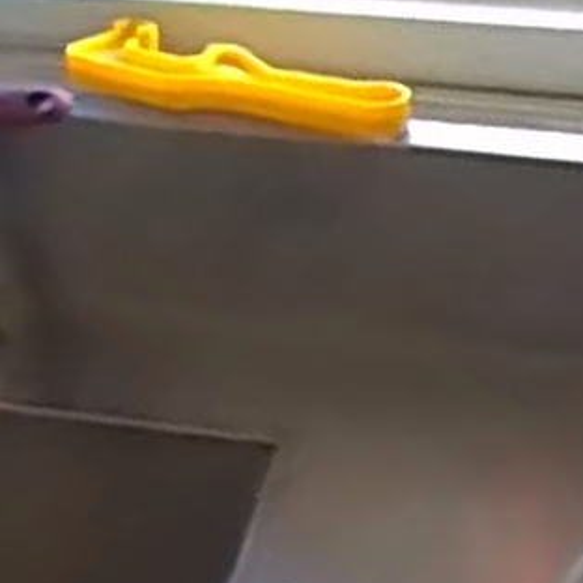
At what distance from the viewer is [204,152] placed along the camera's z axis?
0.787 meters

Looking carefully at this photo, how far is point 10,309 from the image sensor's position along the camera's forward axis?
892 mm

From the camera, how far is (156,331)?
0.872m

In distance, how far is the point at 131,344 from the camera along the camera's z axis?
0.885 meters

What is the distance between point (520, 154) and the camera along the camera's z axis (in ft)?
2.560

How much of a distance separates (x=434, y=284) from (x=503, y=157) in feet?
0.272

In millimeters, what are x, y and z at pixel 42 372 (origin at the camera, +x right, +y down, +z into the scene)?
(-151, 50, 910)

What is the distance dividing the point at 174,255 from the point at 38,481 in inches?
23.02

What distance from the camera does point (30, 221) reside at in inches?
33.55

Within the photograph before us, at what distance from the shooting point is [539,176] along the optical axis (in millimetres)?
787

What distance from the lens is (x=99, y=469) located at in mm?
1375

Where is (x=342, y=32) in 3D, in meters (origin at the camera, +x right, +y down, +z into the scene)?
(0.030, -0.149, 0.867)

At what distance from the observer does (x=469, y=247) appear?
31.83 inches

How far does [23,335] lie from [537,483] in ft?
1.046

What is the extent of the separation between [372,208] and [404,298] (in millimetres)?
54

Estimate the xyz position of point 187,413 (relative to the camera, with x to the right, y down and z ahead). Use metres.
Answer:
(-0.062, 0.073, 0.889)

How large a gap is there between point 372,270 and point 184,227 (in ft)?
0.348

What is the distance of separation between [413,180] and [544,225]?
0.075 metres
